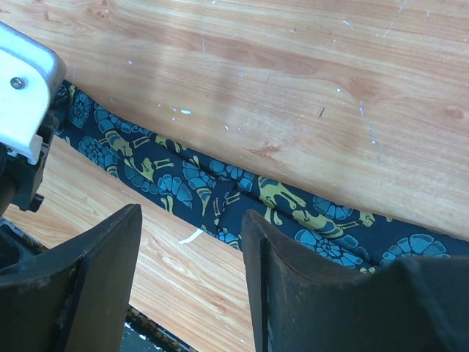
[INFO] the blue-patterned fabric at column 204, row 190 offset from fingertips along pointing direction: 2.6 inches.
